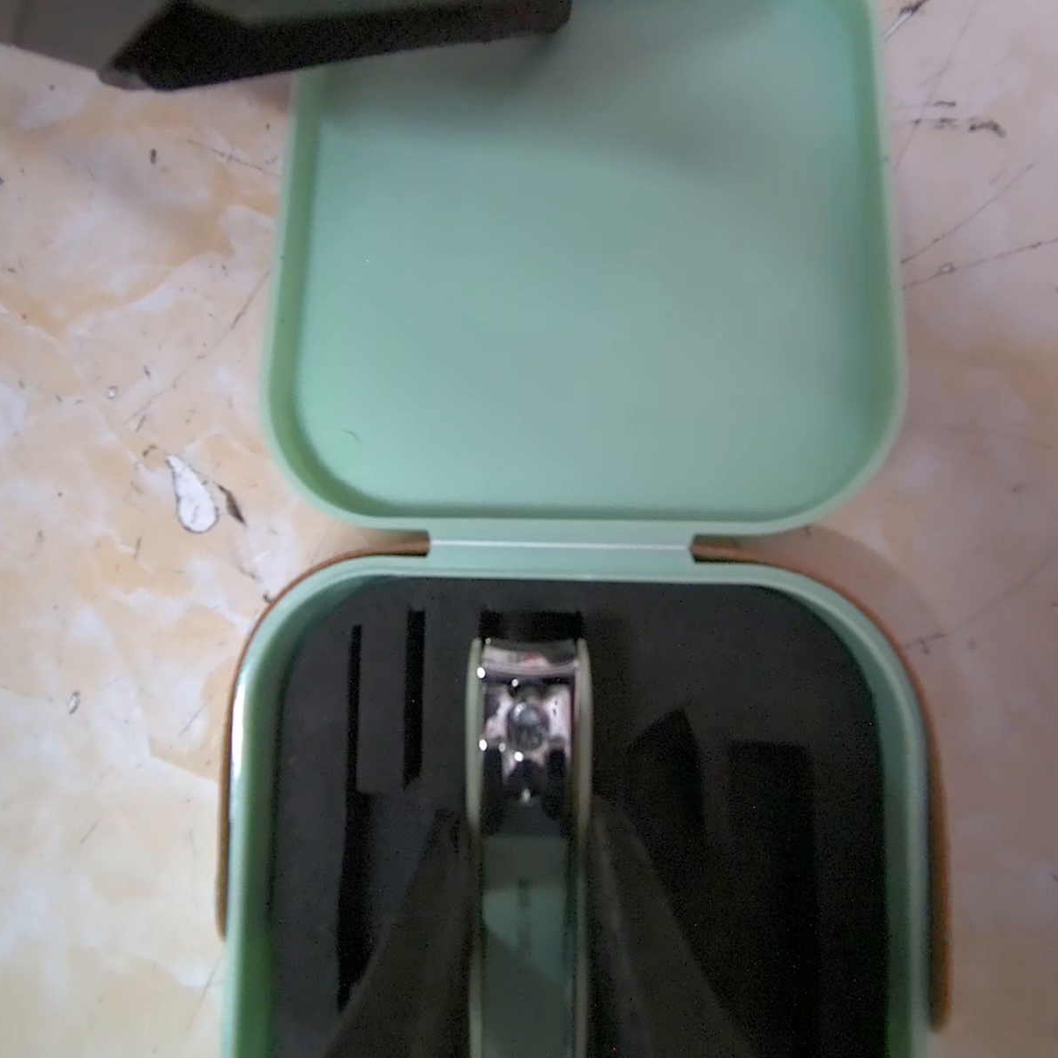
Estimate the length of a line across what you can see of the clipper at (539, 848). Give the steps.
True size ≈ 1.7 cm
Edges: (473, 848), (585, 848)
Size in the image = 585 − 473 = 112 px
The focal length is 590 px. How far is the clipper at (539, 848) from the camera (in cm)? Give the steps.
Depth = focal length × true size ÷ size in the image = 590 × 1.7 ÷ 112 = 9.0 cm
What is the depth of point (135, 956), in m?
0.12
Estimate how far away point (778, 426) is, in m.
0.11
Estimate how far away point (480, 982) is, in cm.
9.0
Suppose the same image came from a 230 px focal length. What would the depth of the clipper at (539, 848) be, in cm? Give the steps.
Depth = focal length × true size ÷ size in the image = 230 × 1.7 ÷ 112 = 3.5 cm
